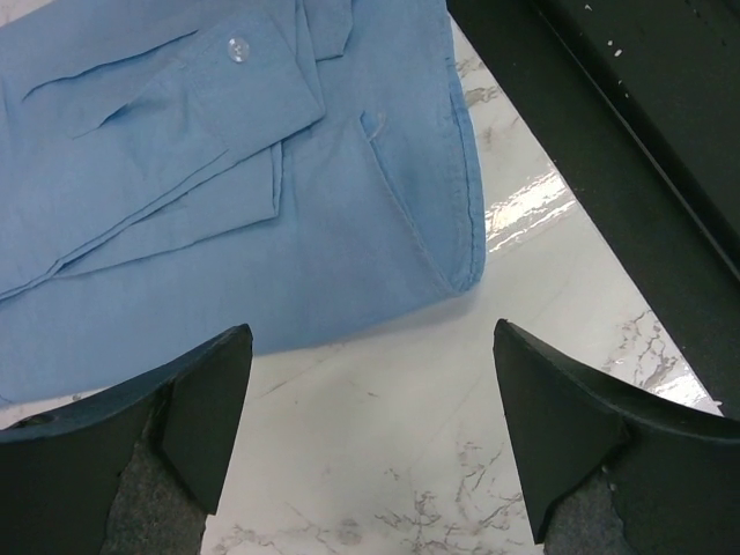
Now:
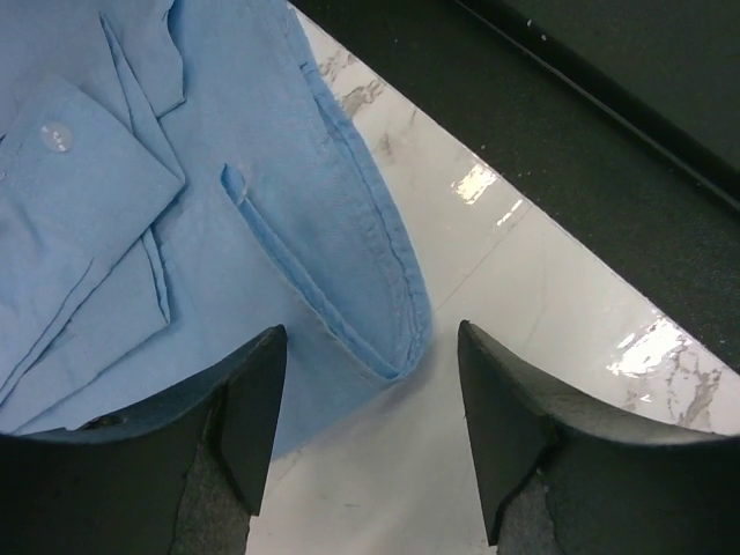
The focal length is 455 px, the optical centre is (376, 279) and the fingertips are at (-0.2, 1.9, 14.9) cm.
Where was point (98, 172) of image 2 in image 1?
[259, 86]
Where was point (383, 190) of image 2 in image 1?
[476, 166]
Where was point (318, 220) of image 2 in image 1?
[420, 172]
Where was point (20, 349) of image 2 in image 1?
[136, 204]
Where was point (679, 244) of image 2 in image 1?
[674, 270]
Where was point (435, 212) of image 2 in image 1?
[509, 193]
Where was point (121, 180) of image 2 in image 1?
[275, 98]
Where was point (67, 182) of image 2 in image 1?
[231, 85]
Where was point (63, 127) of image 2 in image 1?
[245, 44]
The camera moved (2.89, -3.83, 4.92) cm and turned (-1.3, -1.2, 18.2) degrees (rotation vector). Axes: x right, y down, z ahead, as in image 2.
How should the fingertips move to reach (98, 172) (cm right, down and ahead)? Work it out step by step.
In image 1: (259, 86)
Lens distortion: small
With the camera's turn undone = (259, 86) rotated by (1.3, 1.2, -18.2) degrees = (212, 120)
Disparity in x = 212 - 98 = 114 px
Pixels from centre = 212 - 376 = -164 px
Depth = (focal length * move right - pixels from centre * move ahead) / disparity = (455 * 2.89 - (-164) * 4.92) / 114 = (1314.95 - (-806.88)) / 114 = 2121.83 / 114 = 18.6 cm
Right of the camera = (x - centre x) * depth / focal length = (98 - 376) * 18.6 / 455 = -11.4 cm
Down from the camera = (y - centre y) * depth / focal length = (172 - 279) * 18.6 / 455 = -4.4 cm
Offset = (right, down, depth) - fingertips = (-11.4, -4.4, 18.6) - (-0.2, 1.9, 14.9) = (-11.2, -6.3, 3.7) cm
Is that point where the fingertips would close? no
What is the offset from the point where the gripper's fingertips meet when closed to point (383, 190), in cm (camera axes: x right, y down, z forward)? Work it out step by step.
In image 1: (476, 166)
Lens distortion: small
With the camera's turn undone = (476, 166) rotated by (1.3, 1.2, -18.2) degrees = (444, 127)
Disparity in y = 127 - 190 = -63 px
Pixels from centre = 127 - 279 = -152 px
Depth = (focal length * move down - pixels from centre * move ahead) / disparity = (455 * (-3.83) - (-152) * 4.92) / (-63) = (-1742.65 - (-747.84)) / (-63) = -994.81 / (-63) = 15.8 cm
Right of the camera = (x - centre x) * depth / focal length = (383 - 376) * 15.8 / 455 = 0.2 cm
Down from the camera = (y - centre y) * depth / focal length = (190 - 279) * 15.8 / 455 = -3.1 cm
Offset = (right, down, depth) - fingertips = (0.2, -3.1, 15.8) - (-0.2, 1.9, 14.9) = (0.4, -5.0, 0.9) cm
Is that point where the fingertips would close? no
